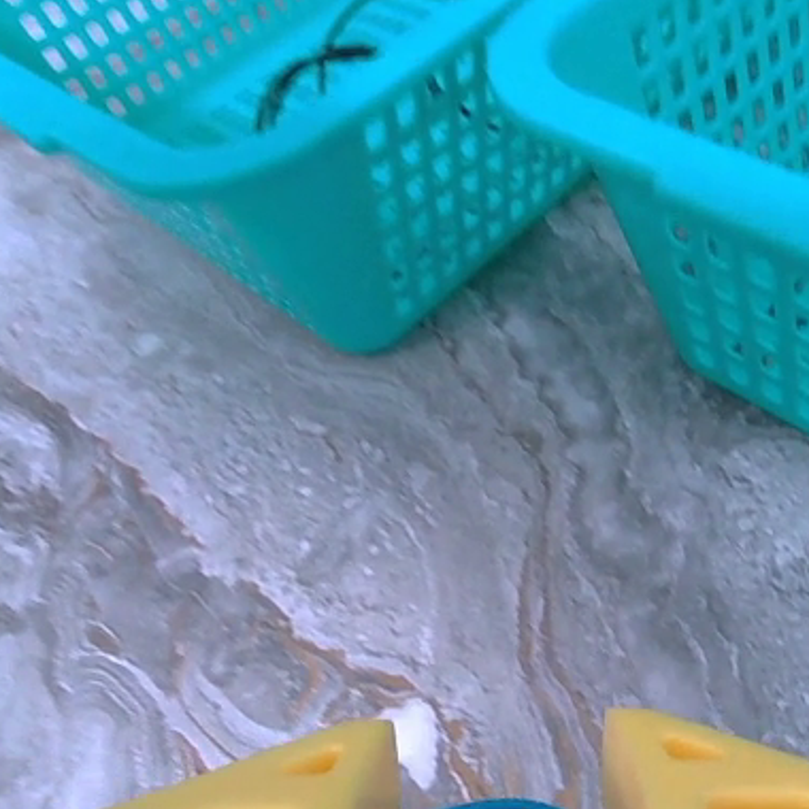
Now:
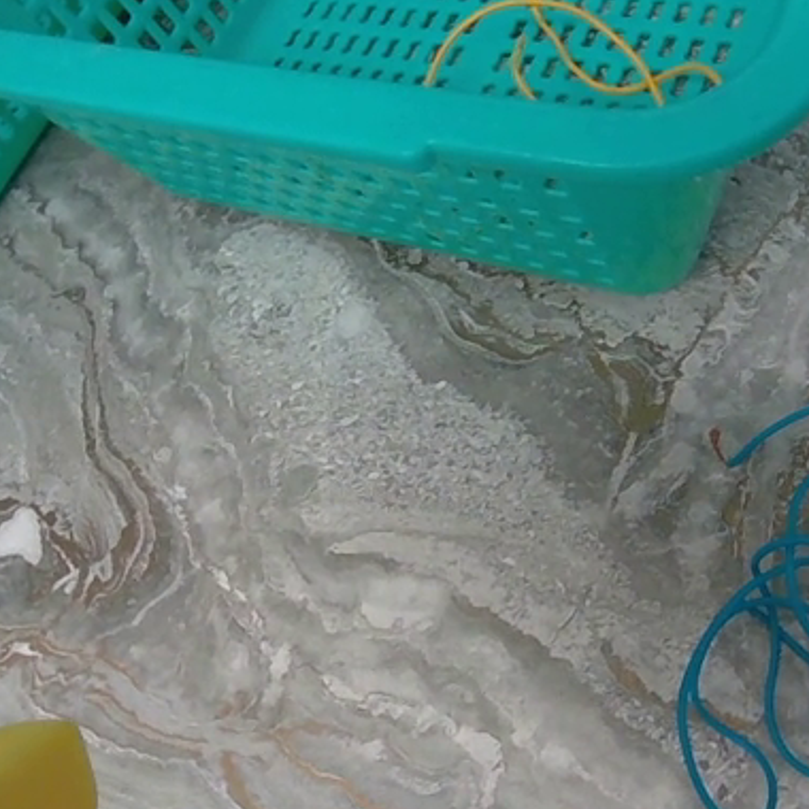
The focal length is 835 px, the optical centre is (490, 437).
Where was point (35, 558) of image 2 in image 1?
[424, 780]
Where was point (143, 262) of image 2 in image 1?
[624, 433]
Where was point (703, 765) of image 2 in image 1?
out of view
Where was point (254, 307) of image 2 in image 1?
[777, 548]
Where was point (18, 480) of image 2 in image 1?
[417, 656]
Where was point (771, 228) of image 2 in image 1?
out of view
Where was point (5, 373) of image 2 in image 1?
[422, 506]
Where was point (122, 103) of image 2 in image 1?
out of view
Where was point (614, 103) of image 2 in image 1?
out of view
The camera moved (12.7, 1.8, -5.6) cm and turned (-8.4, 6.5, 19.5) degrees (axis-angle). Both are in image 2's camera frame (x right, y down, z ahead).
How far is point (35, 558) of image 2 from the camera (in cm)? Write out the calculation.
In image 1: (424, 780)
Lens distortion: small
Corrected for the turn = (424, 780) rotated by (8.4, -6.5, -19.5) degrees = (429, 666)
Parallax in x = 429 - 35 = 394 px
Pixels from centre = 429 - 490 = -61 px
Depth = (focal length * move right - pixels from centre * move ahead) / parallax = (835 * 12.7 - (-61) * (-5.6)) / 394 = (10604.5 - 341.6) / 394 = 10262.9 / 394 = 26.0 cm
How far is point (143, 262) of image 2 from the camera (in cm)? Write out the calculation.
In image 1: (624, 433)
Lens distortion: small
Corrected for the turn = (624, 433) rotated by (8.4, -6.5, -19.5) degrees = (501, 284)
Parallax in x = 501 - 143 = 358 px
Pixels from centre = 501 - 490 = 11 px
Depth = (focal length * move right - pixels from centre * move ahead) / parallax = (835 * 12.7 - 11 * (-5.6)) / 358 = (10604.5 - (-61.6)) / 358 = 10666.1 / 358 = 29.8 cm
